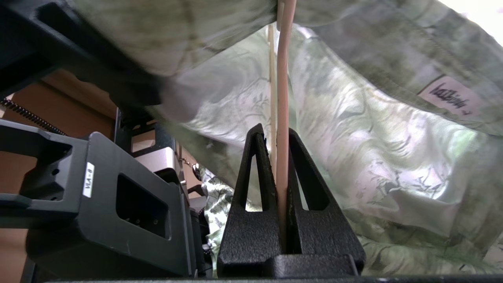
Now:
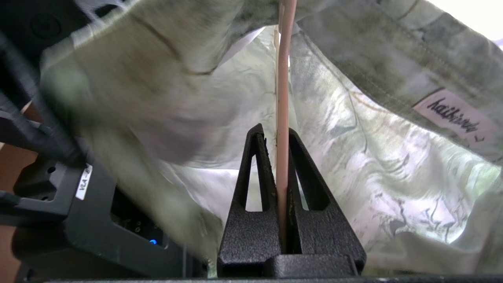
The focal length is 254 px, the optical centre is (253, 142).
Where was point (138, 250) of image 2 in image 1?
[145, 243]
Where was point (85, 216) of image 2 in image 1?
[94, 212]
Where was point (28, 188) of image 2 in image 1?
[35, 192]
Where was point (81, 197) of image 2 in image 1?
[88, 195]
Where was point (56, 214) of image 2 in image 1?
[68, 212]
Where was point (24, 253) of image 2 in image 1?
[39, 253]
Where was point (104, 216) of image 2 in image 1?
[111, 212]
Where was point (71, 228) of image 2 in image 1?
[83, 224]
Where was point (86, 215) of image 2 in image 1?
[95, 212]
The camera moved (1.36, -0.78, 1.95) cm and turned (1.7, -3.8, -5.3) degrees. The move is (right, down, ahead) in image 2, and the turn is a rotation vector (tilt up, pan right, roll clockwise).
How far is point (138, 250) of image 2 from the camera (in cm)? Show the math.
In image 1: (145, 243)
Lens distortion: small
With the camera's turn undone = (145, 243) rotated by (-1.7, 3.8, 5.3) degrees = (154, 239)
Disparity in x = 154 - 138 = 16 px
Pixels from centre = 154 - 253 = -99 px
Depth = (focal length × move right - pixels from centre × move ahead) / disparity = (254 × 1.36 - (-99) × 1.95) / 16 = (345.44 - (-193.05)) / 16 = 538.49 / 16 = 33.7 cm
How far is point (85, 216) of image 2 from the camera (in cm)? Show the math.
In image 1: (94, 212)
Lens distortion: small
With the camera's turn undone = (94, 212) rotated by (-1.7, 3.8, 5.3) degrees = (110, 203)
Disparity in x = 110 - 85 = 25 px
Pixels from centre = 110 - 253 = -143 px
Depth = (focal length × move right - pixels from centre × move ahead) / disparity = (254 × 1.36 - (-143) × 1.95) / 25 = (345.44 - (-278.85)) / 25 = 624.29 / 25 = 25.0 cm
